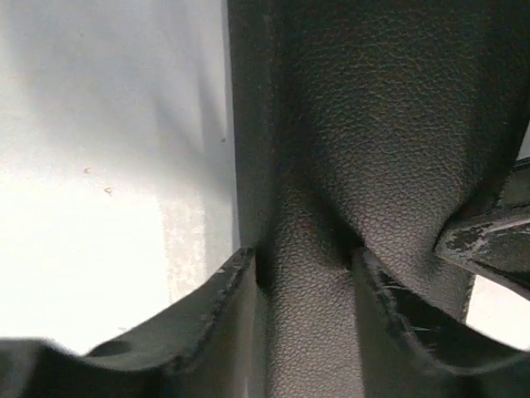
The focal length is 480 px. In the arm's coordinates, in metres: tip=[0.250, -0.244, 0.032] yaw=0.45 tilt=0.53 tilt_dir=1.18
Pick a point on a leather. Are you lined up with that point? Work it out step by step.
Leather: pixel (359, 100)
Spot straight below the gripper: (305, 260)
Gap right in the picture ~ 0.017 m
Gap up in the picture ~ 0.049 m
Picture right, in the arm's axes = (cos(yaw), sin(yaw)) = (cos(0.45), sin(0.45)) = (0.900, 0.435)
Picture up, in the arm's axes = (-sin(yaw), cos(yaw)) = (-0.435, 0.900)
Move = gap right * picture right + gap up * picture up = 0.017 * (0.900, 0.435) + 0.049 * (-0.435, 0.900) = (-0.006, 0.051) m
Goal = tip + move = (0.250, -0.244) + (-0.006, 0.051) = (0.244, -0.193) m
Distance to move = sqrt((-0.006)**2 + 0.051**2) = 0.051 m
Lined up (within 0.02 m)? 0.051 >= 0.02, so no
